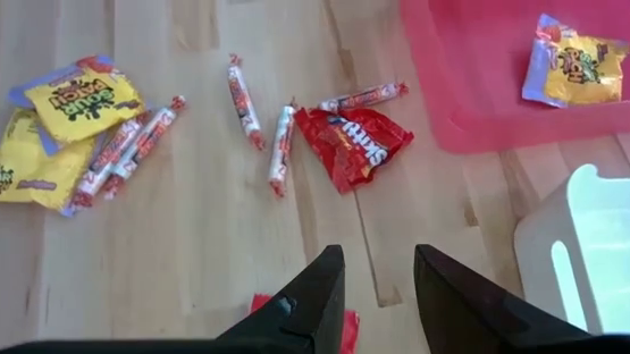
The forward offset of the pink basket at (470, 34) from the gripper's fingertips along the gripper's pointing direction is 0.275 m.
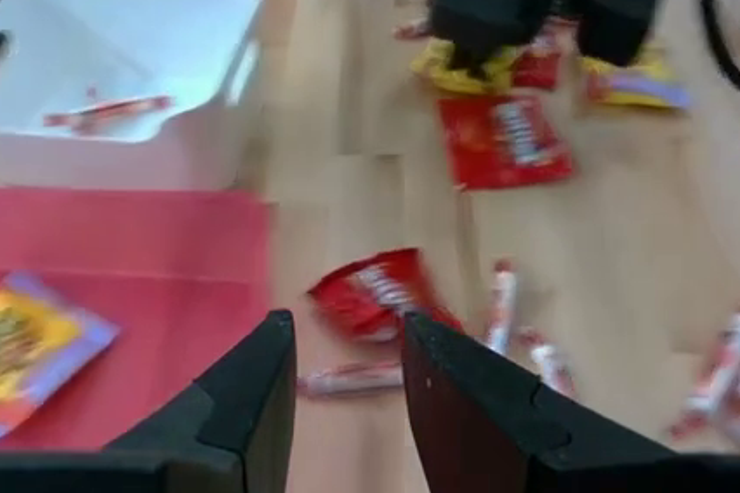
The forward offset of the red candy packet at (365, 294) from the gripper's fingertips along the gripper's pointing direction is 0.171 m.
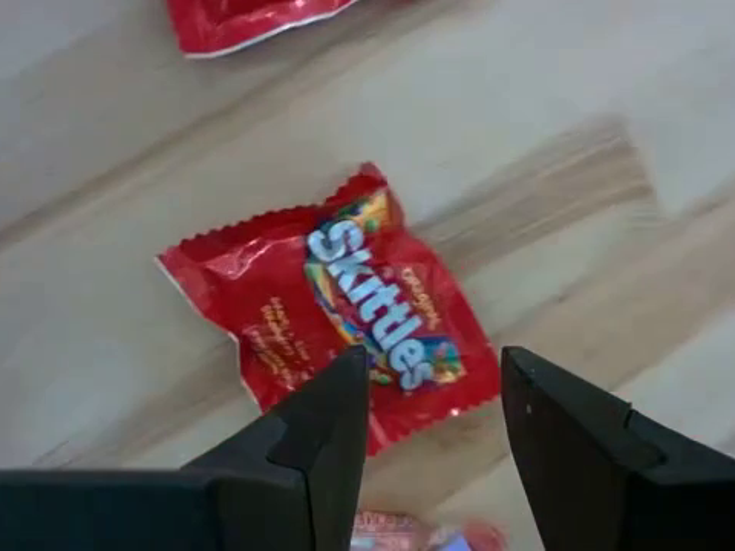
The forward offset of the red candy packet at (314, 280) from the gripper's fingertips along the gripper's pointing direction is 0.029 m.
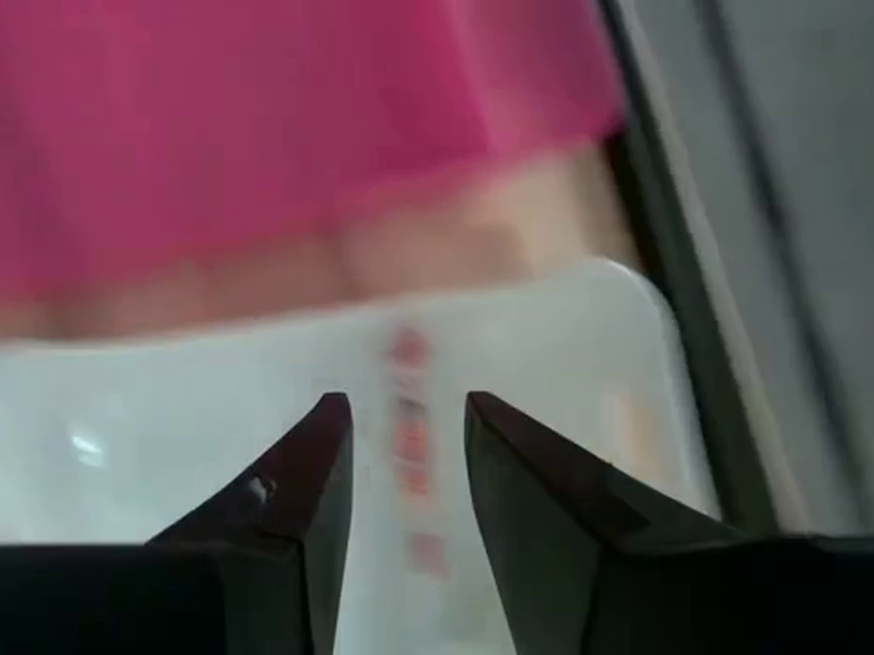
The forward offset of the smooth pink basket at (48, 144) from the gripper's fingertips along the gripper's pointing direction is 0.128 m.
